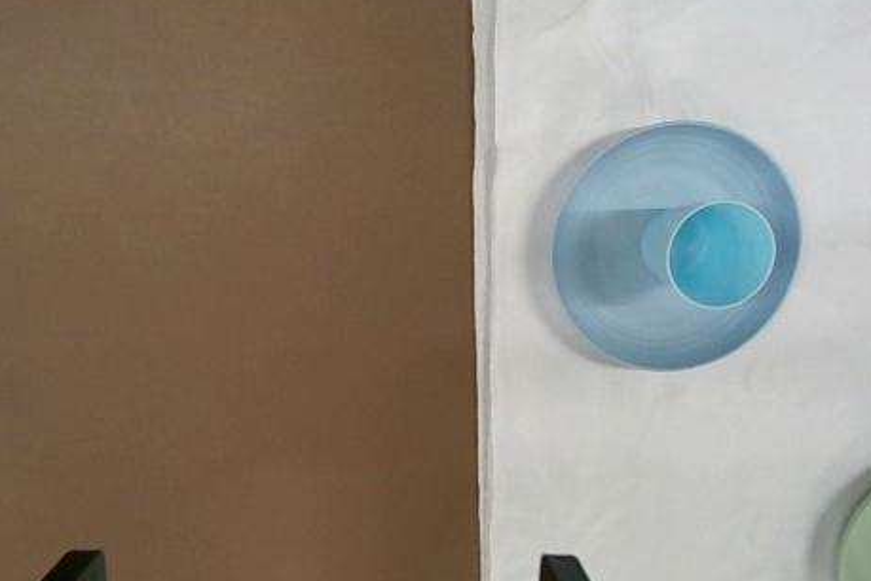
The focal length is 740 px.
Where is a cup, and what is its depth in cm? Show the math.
Pixel: (710, 249)
Endpoints: (708, 204), (708, 306)
Apparent size = 306 − 204 = 102 px
True size ≈ 7.5 cm
Depth = focal length × true size / apparent size = 740 × 7.5 / 102 = 54.4 cm
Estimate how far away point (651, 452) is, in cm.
63.6
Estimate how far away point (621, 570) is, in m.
0.657
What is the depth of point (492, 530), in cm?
65.1
